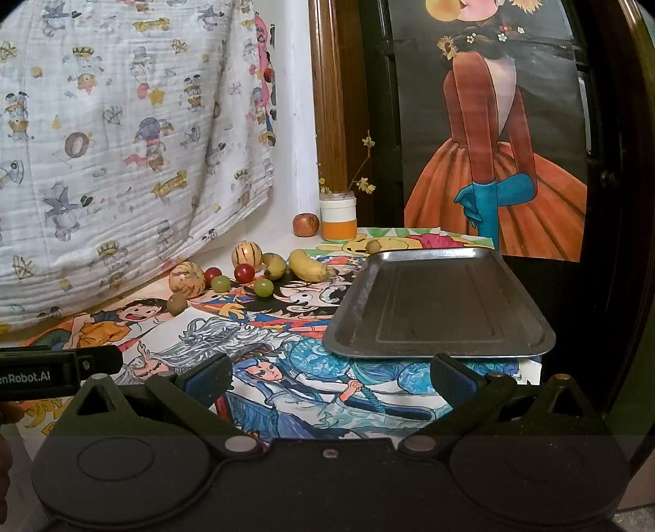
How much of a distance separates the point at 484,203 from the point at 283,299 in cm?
71.6

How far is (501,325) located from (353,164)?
0.630 meters

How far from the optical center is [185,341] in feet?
0.906

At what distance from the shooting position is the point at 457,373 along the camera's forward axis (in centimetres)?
9.9

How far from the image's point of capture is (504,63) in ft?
2.054

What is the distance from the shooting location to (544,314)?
0.829m

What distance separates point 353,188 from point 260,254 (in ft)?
1.337

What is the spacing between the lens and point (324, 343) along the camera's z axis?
275mm

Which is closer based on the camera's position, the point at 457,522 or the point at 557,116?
the point at 457,522

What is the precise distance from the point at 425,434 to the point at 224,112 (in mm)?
625

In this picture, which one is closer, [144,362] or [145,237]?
[144,362]

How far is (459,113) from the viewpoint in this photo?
0.748 metres

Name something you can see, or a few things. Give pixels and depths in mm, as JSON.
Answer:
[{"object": "grapes", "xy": [221, 283], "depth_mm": 415}, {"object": "apple", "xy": [305, 224], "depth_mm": 738}, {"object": "empty metal tray", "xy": [440, 303], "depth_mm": 332}, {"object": "striped melons", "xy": [186, 279], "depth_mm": 379}, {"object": "jar", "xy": [338, 216], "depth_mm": 667}, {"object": "bananas", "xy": [307, 266], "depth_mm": 432}]

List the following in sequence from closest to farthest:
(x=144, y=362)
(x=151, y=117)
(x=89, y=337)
1. (x=144, y=362)
2. (x=89, y=337)
3. (x=151, y=117)

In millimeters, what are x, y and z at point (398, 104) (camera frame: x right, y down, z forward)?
(209, -545, 811)

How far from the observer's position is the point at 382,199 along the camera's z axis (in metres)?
0.940

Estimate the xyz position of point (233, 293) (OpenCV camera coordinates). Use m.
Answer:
(-0.135, 0.016, 0.414)

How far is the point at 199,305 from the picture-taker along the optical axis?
35.6 cm
